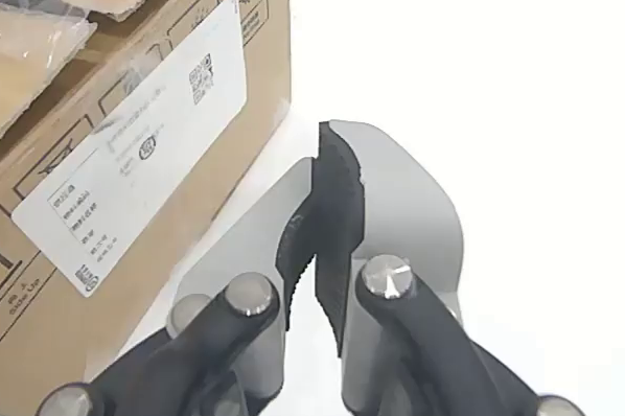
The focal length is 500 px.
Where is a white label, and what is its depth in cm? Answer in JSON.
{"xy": [136, 139], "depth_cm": 19.9}
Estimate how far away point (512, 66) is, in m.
0.397
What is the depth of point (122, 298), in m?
0.244
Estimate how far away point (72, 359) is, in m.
0.224
